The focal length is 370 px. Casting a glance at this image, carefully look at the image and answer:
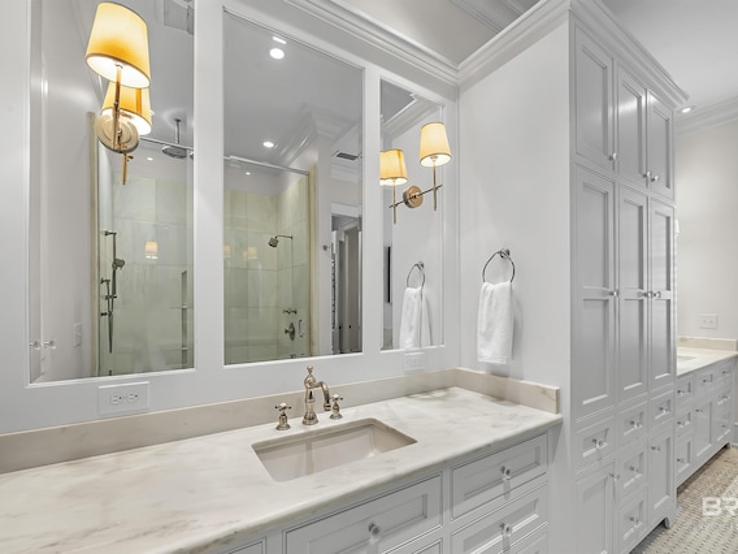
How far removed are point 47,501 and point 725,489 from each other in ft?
12.0

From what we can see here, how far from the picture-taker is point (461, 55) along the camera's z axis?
2.16 meters

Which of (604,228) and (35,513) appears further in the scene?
(604,228)

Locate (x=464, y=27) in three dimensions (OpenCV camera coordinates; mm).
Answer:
(566, -1474, 2182)

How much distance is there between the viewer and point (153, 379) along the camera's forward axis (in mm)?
1204

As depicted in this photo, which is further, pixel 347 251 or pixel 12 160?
pixel 347 251

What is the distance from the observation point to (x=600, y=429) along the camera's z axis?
158 centimetres

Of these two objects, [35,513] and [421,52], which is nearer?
[35,513]

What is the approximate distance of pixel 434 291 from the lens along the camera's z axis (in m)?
1.91

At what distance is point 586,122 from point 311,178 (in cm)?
119

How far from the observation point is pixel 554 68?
1.51 metres

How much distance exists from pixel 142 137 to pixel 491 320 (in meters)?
1.54

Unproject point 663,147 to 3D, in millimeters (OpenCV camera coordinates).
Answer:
(1673, -734, 2080)

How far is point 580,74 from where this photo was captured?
1.51 metres

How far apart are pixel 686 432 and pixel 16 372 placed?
3367 mm

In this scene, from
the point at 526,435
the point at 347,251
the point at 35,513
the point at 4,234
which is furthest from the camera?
the point at 347,251

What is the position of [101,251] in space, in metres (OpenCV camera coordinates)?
(-0.85, -0.08, 1.18)

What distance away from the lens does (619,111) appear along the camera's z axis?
1733 millimetres

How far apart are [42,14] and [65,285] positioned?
0.80 metres

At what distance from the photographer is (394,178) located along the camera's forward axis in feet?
5.83

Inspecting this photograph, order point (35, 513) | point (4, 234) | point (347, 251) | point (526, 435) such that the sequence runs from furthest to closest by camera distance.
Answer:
point (347, 251), point (526, 435), point (4, 234), point (35, 513)

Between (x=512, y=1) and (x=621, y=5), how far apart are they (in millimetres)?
646

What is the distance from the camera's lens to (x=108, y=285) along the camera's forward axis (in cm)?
119
